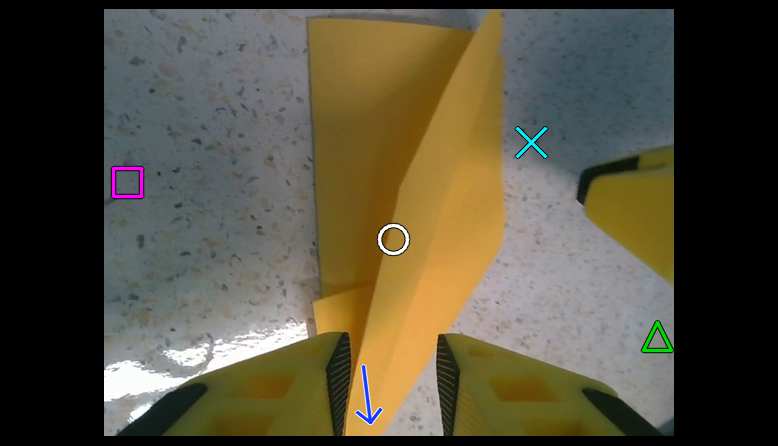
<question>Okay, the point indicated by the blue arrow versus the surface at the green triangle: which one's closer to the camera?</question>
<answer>The closer one is the point indicated by the blue arrow.</answer>
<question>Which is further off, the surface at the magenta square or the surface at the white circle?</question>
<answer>It would be the surface at the white circle.</answer>
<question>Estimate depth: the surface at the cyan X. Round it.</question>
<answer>Around 7 in.</answer>
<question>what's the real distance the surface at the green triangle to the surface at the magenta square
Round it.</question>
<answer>Somewhere around 14 in.</answer>
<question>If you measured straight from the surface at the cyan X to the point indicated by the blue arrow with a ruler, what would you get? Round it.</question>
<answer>~6 in</answer>
